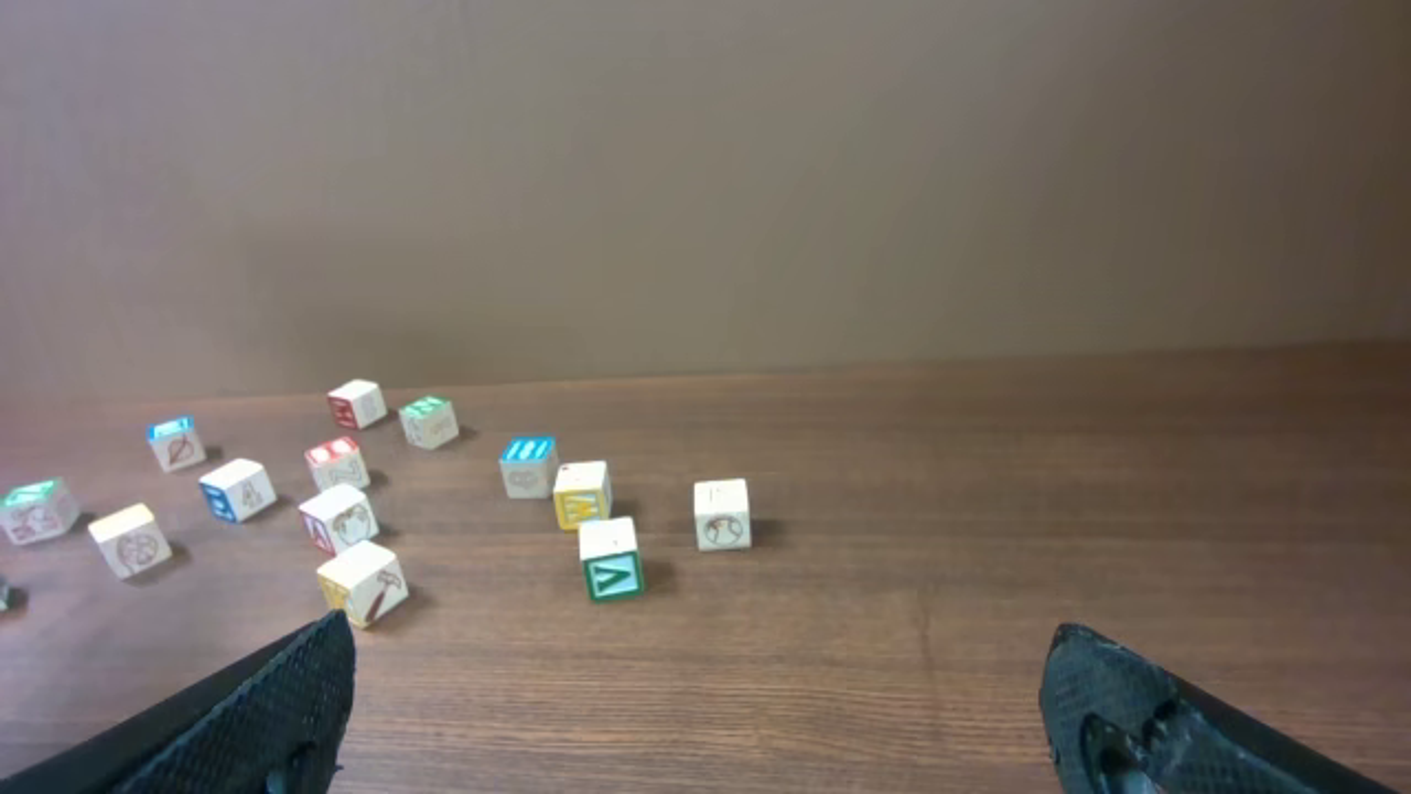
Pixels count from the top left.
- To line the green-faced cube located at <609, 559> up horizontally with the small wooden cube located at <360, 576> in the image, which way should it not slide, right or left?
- right
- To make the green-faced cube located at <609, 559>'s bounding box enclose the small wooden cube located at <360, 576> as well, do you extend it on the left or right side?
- left
